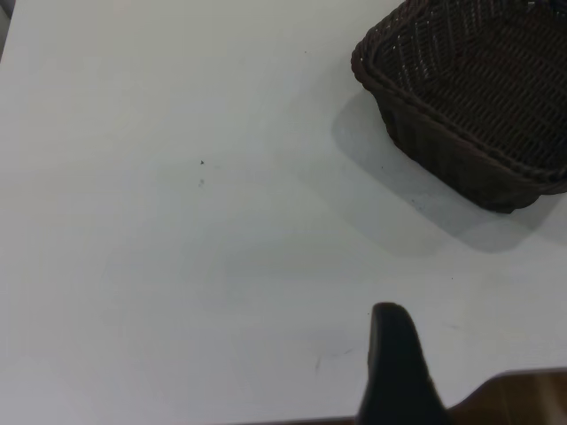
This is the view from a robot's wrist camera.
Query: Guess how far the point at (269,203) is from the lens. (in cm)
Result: 48.6 cm
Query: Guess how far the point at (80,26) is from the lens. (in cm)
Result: 59.7 cm
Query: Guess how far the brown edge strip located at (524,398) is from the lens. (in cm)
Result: 39.7 cm
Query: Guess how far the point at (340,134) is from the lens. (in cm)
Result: 51.8 cm
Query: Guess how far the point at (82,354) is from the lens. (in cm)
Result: 43.0 cm
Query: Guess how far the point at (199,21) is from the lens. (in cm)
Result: 59.3 cm
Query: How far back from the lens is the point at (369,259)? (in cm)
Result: 45.5 cm
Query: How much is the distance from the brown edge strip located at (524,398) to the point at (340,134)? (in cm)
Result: 27.2 cm
